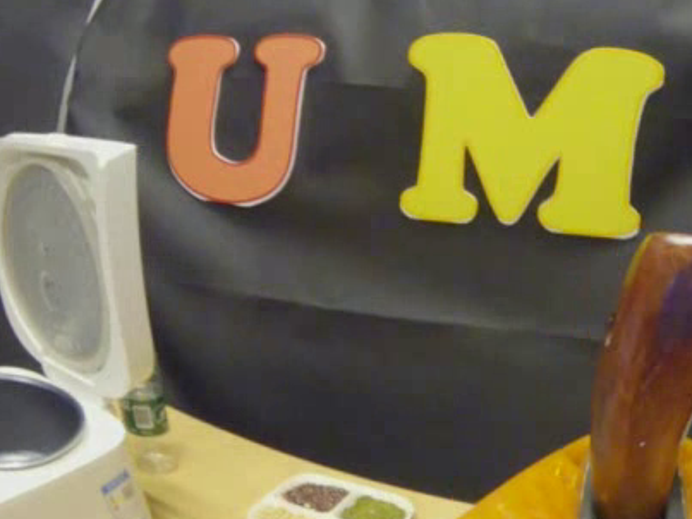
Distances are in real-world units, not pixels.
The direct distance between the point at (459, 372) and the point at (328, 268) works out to 26.6 cm.
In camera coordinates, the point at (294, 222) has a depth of 86.4 cm.
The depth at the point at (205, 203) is 90.3 cm.
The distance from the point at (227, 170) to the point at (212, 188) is 4.2 cm.
